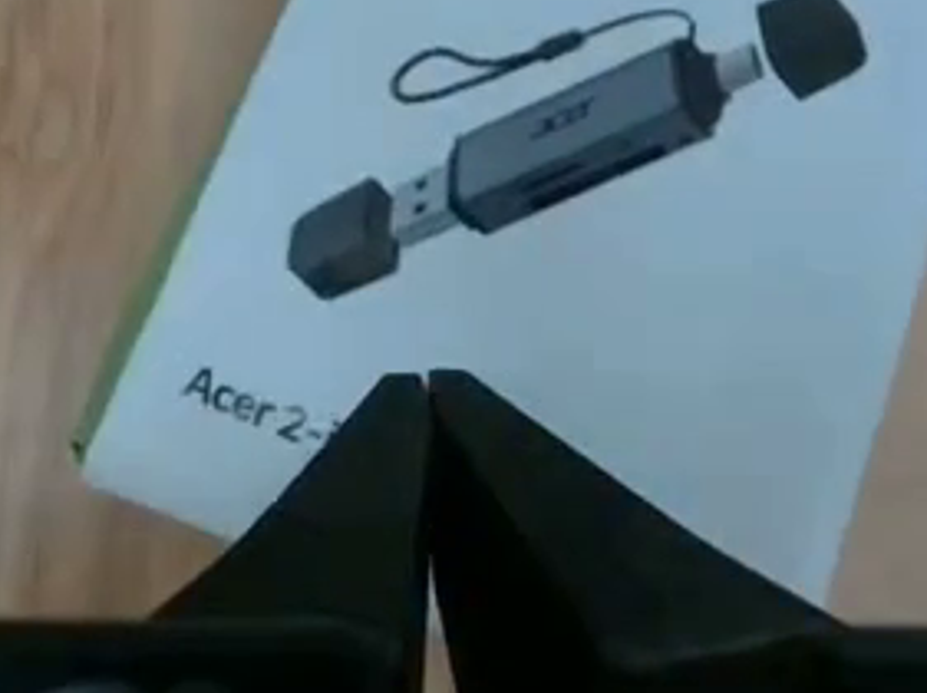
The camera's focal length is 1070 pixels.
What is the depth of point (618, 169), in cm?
13.2
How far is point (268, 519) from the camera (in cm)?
7.2
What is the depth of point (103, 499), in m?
0.14
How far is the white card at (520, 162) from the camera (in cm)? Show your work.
Actual span ≈ 8.6 cm
Opposite edges: (252, 80), (918, 284)
Apparent span = √((918 - 252)² + (284 - 80)²) = 697 px
Distance from the camera = focal length × actual span / apparent span = 1070 × 8.6 / 697 = 13.2 cm
